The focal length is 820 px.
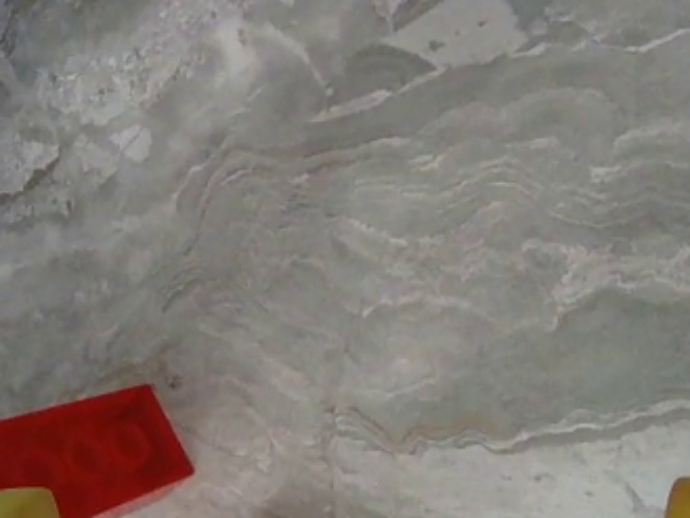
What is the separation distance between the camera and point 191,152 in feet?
0.805

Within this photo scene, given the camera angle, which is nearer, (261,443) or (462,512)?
(462,512)

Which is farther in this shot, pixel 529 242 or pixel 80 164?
pixel 80 164

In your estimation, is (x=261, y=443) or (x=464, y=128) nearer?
(x=464, y=128)

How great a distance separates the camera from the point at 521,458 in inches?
7.88

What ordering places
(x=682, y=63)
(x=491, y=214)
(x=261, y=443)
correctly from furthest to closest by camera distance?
(x=261, y=443) → (x=491, y=214) → (x=682, y=63)

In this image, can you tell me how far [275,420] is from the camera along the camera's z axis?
0.234 metres

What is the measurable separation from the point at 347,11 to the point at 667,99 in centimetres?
8.7

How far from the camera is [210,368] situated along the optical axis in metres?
0.244

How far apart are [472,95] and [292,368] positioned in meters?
0.089

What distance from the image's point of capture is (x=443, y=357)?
20.9cm

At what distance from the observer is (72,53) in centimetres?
26.7

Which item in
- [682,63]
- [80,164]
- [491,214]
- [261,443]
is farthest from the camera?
[80,164]

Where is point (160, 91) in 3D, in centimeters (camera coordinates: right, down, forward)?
(-5.7, -5.2, 25.0)

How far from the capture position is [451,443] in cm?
20.9

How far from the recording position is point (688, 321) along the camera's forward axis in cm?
18.1

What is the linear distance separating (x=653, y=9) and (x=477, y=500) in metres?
0.124

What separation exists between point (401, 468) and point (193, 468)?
0.068 meters

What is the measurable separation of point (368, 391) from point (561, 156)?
0.079 m

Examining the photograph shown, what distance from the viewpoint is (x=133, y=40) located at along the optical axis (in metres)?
0.255

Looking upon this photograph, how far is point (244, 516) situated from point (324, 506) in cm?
2.7

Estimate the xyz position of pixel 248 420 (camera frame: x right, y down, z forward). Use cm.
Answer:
(-2.8, 4.6, 23.8)

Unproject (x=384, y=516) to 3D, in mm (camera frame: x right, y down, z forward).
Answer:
(10, 67, 218)
